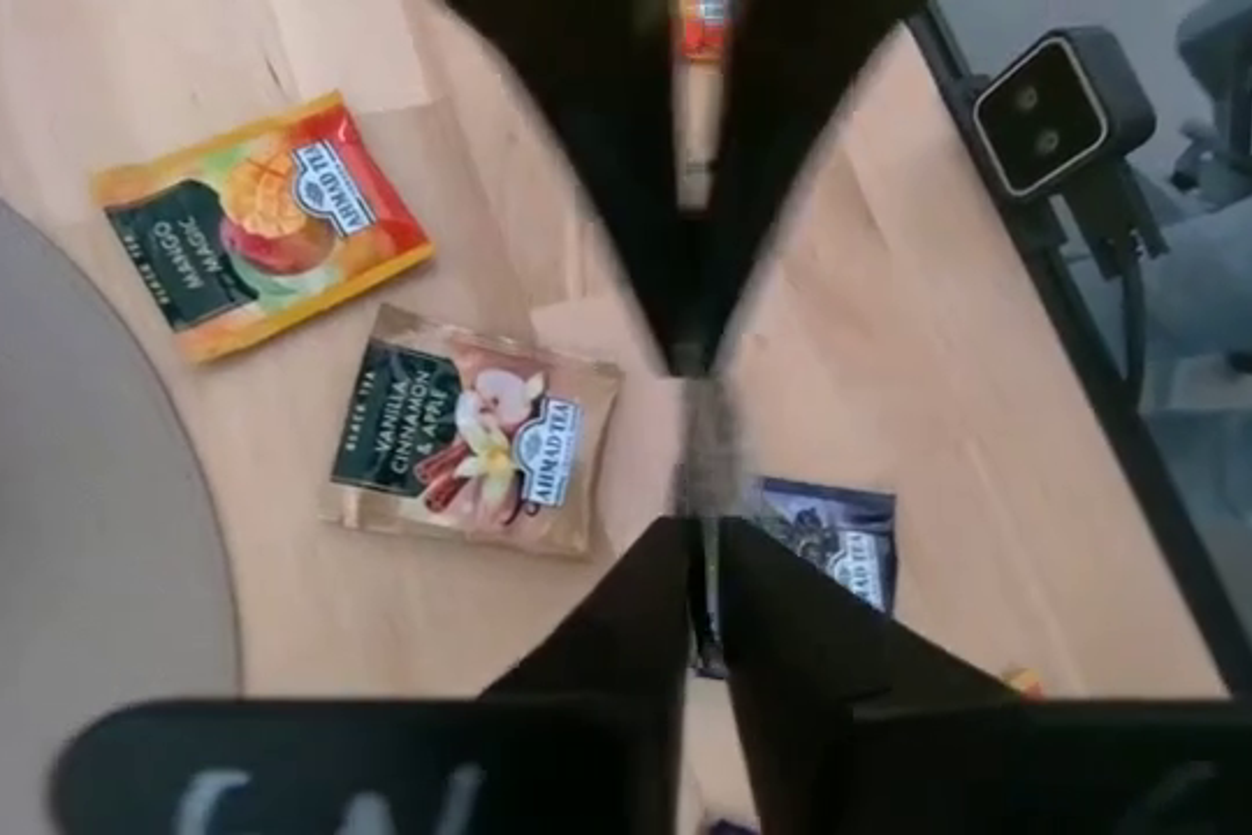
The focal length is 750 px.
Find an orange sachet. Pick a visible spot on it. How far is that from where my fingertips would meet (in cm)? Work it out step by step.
Where the fingertips would meet: at (706, 555), depth ~ 11.0 cm
Orange sachet: at (260, 221), depth ~ 22.0 cm
Forward = object depth - fingertip depth = 22.0 - 11.0 = 11.0 cm
Right of the fingertips ~ -12.1 cm
Down from the fingertips ~ -7.9 cm
Distance = sqrt(forward**2 + right**2 + down**2) = sqrt(11.0**2 + (-12.1)**2 + (-7.9)**2) = 18.2 cm
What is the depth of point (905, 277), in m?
0.28
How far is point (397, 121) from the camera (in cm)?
24.3
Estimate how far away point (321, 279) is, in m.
0.22
